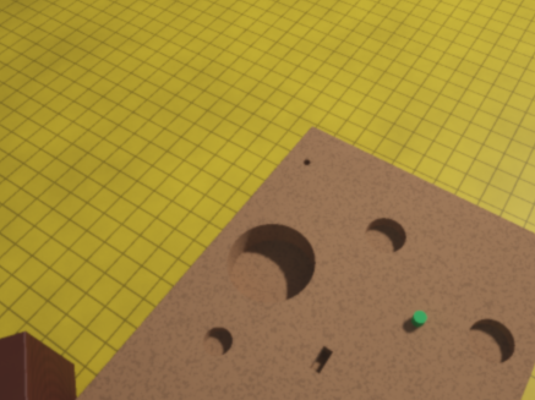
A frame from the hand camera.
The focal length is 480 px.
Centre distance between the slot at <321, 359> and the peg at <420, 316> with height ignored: 6 cm
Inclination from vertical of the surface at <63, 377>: 0°
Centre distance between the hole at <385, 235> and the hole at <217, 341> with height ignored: 11 cm
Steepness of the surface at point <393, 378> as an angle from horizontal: 0°
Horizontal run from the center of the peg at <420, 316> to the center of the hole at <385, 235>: 5 cm
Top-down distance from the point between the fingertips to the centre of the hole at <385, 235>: 13 cm
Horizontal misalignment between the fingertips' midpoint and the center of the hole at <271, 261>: 10 cm
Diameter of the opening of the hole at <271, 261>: 5 cm
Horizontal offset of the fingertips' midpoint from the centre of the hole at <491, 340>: 11 cm
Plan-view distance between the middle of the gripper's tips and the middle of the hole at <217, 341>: 7 cm
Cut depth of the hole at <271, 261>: 2 cm
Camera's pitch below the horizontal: 55°
